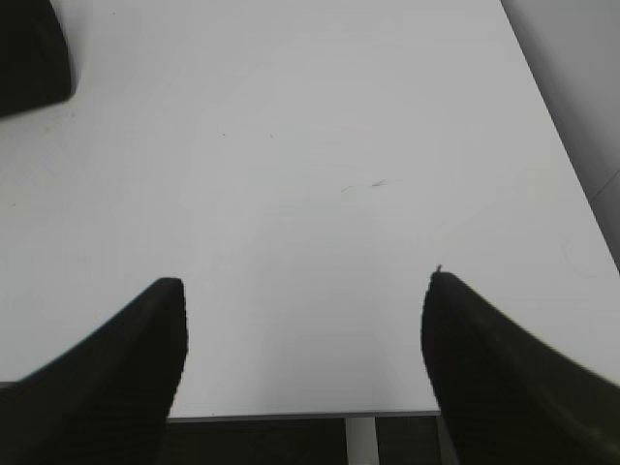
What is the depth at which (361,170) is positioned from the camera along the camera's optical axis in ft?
1.303

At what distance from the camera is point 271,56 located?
0.460 metres

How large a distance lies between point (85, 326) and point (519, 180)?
350 mm

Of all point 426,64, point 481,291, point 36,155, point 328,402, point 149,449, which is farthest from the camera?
point 426,64

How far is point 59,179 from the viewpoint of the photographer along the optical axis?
385 mm

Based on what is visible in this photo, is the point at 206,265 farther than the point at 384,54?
No

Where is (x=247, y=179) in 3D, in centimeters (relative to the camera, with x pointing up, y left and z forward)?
(2.9, 5.3, 38.9)

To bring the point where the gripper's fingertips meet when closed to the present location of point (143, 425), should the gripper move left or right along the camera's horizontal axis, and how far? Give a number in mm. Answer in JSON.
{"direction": "left", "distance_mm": 31}

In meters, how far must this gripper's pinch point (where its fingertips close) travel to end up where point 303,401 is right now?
0.208

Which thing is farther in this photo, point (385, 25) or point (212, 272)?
point (385, 25)

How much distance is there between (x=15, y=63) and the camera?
378mm

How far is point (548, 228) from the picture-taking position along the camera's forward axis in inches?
14.75

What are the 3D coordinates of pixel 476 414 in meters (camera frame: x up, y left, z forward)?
(-0.038, -0.031, 0.092)

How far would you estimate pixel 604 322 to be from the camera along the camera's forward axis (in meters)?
0.338

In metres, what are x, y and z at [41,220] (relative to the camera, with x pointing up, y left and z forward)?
(-0.004, 0.207, 0.366)

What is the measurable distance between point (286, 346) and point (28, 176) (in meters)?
0.250

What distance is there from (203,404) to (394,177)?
0.223 metres

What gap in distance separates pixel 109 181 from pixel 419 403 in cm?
28.6

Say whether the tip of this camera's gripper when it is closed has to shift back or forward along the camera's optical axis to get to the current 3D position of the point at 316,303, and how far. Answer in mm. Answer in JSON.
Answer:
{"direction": "forward", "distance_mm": 217}

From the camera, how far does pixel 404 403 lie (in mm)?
307

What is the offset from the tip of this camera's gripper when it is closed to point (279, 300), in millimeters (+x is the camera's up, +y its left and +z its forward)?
(-36, 22, 218)

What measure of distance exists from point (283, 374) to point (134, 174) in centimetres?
20.1

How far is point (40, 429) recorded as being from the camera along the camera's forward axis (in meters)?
0.061

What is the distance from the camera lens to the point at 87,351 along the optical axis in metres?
0.084

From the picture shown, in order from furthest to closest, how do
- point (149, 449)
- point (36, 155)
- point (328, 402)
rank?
point (36, 155) → point (328, 402) → point (149, 449)

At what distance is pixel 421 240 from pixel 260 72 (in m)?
0.221

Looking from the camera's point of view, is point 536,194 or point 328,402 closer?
point 328,402
